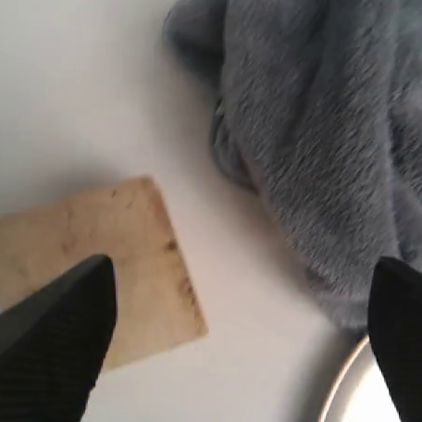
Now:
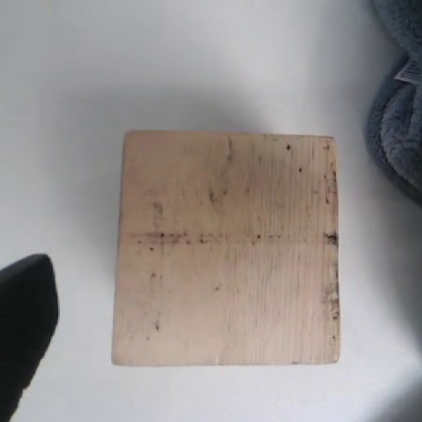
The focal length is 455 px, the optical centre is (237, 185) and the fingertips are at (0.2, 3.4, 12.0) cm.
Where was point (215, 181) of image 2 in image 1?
[63, 237]
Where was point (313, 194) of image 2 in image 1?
[144, 221]
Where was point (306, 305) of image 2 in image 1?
[167, 301]
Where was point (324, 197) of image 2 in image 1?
[154, 219]
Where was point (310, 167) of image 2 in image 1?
[135, 202]
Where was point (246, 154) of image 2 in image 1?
[81, 209]
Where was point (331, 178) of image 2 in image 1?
[156, 203]
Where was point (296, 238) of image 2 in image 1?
[141, 256]
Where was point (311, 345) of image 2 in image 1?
[181, 328]
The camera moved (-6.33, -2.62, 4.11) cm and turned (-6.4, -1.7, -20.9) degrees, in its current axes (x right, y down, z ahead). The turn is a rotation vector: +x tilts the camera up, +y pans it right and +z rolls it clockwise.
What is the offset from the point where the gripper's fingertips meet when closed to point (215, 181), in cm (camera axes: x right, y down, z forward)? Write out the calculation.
In image 1: (63, 237)
Lens distortion: small
Without the rotation = (63, 237) rotated by (6.4, 1.7, 20.9) degrees = (80, 124)
Disparity in x = 80 − 215 = -135 px
Pixels from centre = 80 − 237 = -157 px
Depth = (focal length × move right − pixels from centre × move ahead) / disparity = (455 × (-6.33) − (-157) × 4.11) / (-135) = (-2880.15 − (-645.27)) / (-135) = -2234.88 / (-135) = 16.6 cm
Right of the camera = (x − centre x) × depth / focal length = (215 − 237) × 16.6 / 455 = -0.8 cm
Down from the camera = (y − centre y) × depth / focal length = (181 − 185) × 16.6 / 455 = -0.1 cm
Offset = (right, down, depth) − fingertips = (-0.8, -0.1, 16.6) − (0.2, 3.4, 12.0) = (-1.0, -3.5, 4.6) cm
Would the fingertips close on that exact spot? no
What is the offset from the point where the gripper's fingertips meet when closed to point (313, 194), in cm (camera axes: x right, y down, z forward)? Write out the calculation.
In image 1: (144, 221)
Lens distortion: small
Without the rotation = (144, 221) rotated by (6.4, 1.7, 20.9) degrees = (160, 138)
Disparity in x = 160 − 313 = -153 px
Pixels from centre = 160 − 237 = -77 px
Depth = (focal length × move right − pixels from centre × move ahead) / disparity = (455 × (-6.33) − (-77) × 4.11) / (-153) = (-2880.15 − (-316.47)) / (-153) = -2563.68 / (-153) = 16.8 cm
Right of the camera = (x − centre x) × depth / focal length = (313 − 237) × 16.8 / 455 = 2.8 cm
Down from the camera = (y − centre y) × depth / focal length = (194 − 185) × 16.8 / 455 = 0.3 cm
Offset = (right, down, depth) − fingertips = (2.8, 0.3, 16.8) − (0.2, 3.4, 12.0) = (2.6, -3.1, 4.8) cm
Would the fingertips close on that exact spot? no
